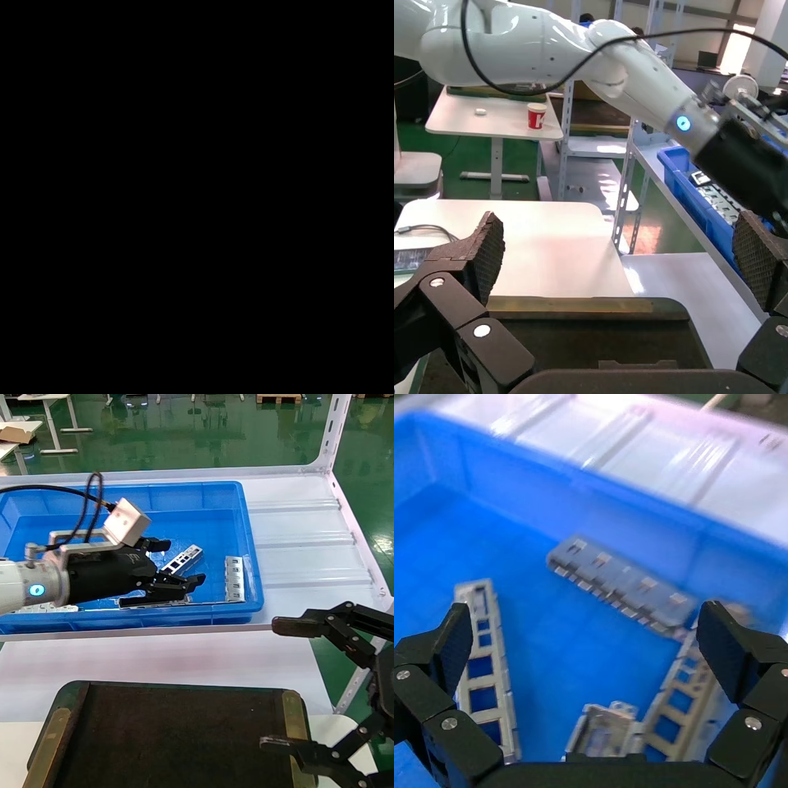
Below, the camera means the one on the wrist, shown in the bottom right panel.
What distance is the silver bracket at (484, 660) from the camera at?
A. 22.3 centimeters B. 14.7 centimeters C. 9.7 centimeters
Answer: A.
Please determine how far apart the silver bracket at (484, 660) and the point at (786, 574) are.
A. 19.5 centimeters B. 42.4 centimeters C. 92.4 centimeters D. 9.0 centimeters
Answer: A.
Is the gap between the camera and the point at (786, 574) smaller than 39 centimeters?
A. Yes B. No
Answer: A.
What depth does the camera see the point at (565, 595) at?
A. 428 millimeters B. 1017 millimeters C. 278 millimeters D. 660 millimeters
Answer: C.
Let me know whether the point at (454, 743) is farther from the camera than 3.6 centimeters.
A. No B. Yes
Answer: B.
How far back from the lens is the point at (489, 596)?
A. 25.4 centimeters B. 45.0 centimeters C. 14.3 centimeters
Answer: A.
